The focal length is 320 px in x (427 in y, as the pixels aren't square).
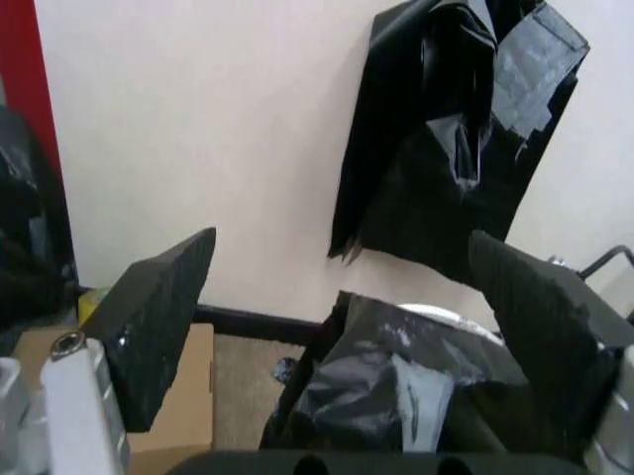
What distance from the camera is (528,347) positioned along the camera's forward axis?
94 millimetres

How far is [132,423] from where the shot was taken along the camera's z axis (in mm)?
80

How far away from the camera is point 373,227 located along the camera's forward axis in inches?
21.25

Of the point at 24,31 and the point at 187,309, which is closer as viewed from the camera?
the point at 187,309

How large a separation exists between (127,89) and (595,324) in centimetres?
56.9

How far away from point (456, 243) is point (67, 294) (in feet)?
2.321

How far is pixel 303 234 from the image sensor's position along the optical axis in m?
0.599

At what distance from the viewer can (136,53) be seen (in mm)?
462

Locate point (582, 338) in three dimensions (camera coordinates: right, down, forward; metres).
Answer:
(0.063, 0.017, 0.076)

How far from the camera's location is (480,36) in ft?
1.156

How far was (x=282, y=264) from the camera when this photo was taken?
622 millimetres

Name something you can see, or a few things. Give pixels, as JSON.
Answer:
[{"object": "garbage bag", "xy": [396, 381]}]

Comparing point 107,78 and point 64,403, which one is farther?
point 107,78

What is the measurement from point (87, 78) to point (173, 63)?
131mm

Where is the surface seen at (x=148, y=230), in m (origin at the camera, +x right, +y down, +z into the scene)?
(-0.304, -0.015, 0.572)

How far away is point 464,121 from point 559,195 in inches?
14.01

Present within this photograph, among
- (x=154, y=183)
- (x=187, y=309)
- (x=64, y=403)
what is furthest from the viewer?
(x=154, y=183)

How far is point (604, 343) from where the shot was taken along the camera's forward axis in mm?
72
